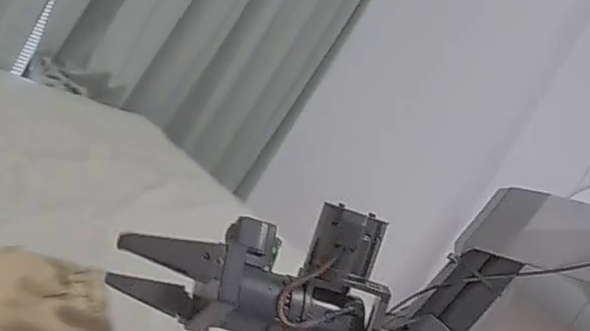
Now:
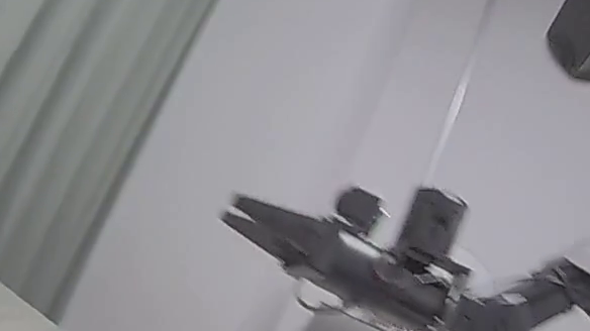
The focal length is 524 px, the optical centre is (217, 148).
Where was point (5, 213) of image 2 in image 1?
[206, 100]
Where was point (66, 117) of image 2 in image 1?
[273, 11]
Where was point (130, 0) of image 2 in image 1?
out of view
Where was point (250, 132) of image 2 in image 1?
[452, 46]
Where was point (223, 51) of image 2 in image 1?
out of view
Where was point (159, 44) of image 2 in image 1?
out of view
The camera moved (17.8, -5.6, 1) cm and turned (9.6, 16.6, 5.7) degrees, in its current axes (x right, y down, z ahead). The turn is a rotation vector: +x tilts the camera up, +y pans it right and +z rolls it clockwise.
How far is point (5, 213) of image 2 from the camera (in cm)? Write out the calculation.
Match in image 1: (206, 100)
Lens distortion: too large to triangulate
Depth: about 184.2 cm
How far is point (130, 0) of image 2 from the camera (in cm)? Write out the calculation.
Match in image 1: out of view, so can't triangulate
Depth: about 198.4 cm
